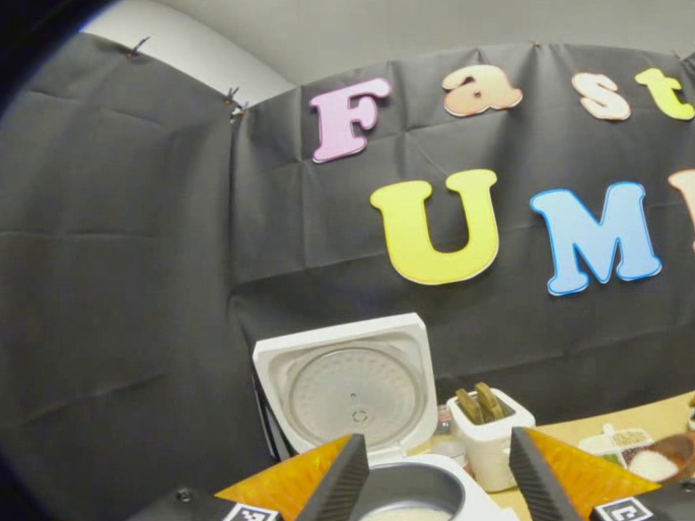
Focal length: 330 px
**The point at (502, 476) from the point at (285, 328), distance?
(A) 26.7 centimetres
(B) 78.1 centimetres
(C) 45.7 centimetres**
(B)

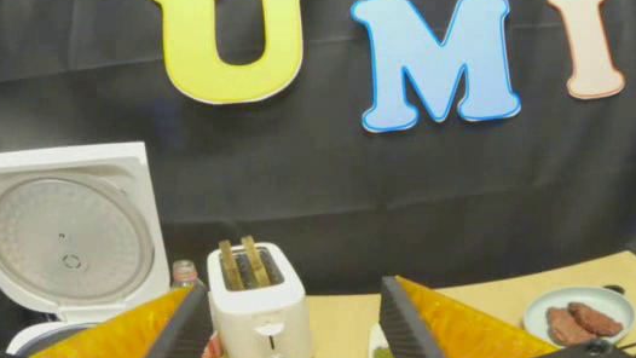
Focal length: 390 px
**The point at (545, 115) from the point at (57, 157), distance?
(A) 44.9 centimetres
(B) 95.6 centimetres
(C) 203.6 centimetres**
(B)

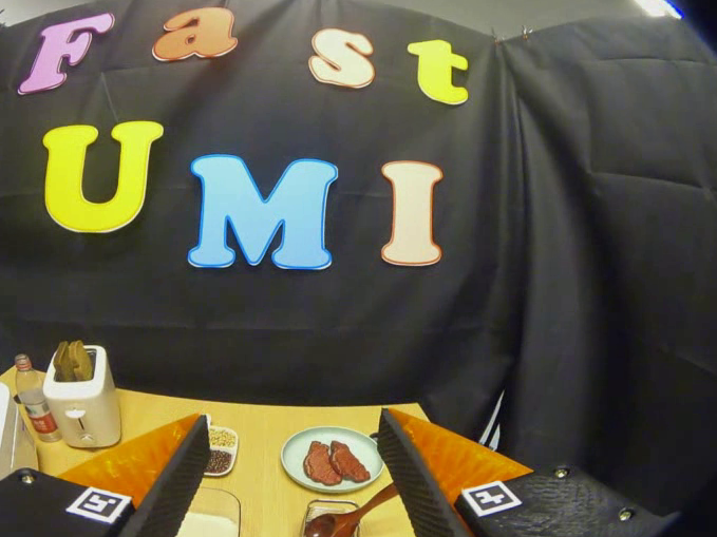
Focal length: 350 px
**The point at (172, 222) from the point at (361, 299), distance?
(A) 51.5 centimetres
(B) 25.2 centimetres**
(A)

